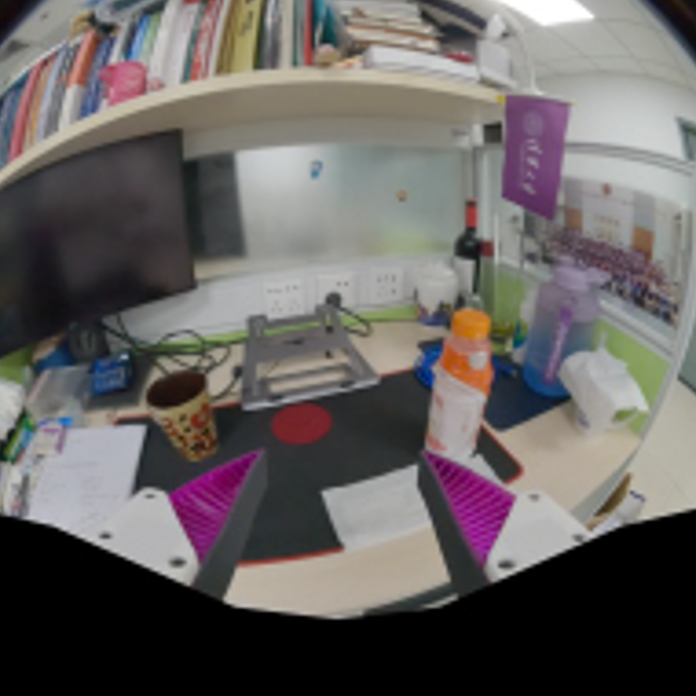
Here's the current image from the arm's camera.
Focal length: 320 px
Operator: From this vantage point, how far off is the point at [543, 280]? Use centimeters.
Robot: 53 cm.
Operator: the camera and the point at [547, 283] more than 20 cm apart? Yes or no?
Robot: Yes.
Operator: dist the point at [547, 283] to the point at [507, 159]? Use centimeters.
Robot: 22 cm.
